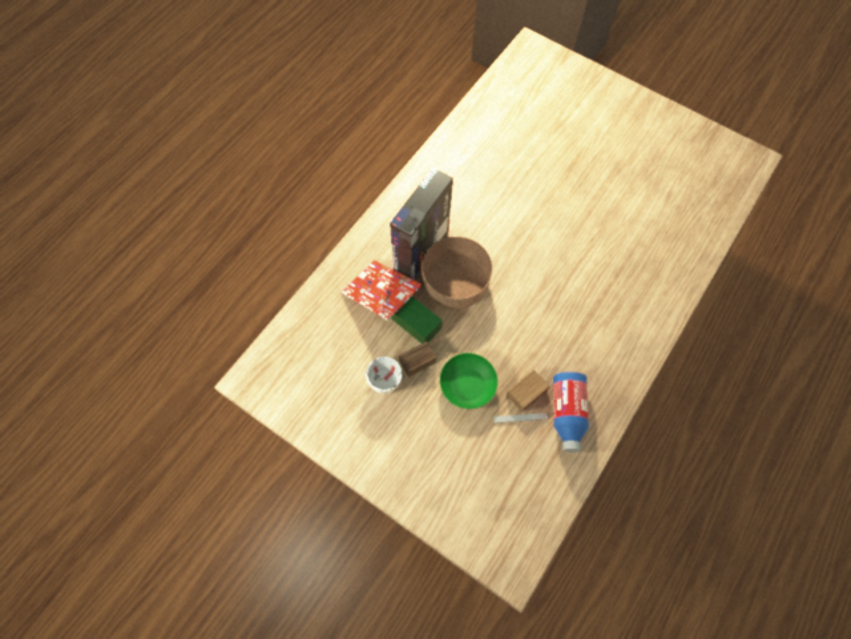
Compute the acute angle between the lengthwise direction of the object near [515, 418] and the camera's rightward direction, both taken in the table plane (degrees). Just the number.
4
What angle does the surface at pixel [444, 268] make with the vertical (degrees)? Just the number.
90
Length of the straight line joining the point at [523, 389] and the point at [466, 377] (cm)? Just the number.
10.5
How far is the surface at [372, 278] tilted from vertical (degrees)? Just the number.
66
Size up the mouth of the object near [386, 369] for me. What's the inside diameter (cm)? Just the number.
5.8
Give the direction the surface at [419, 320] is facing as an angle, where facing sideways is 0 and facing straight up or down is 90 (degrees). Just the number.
90
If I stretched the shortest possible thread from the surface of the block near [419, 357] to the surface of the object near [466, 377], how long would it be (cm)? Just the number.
1.8
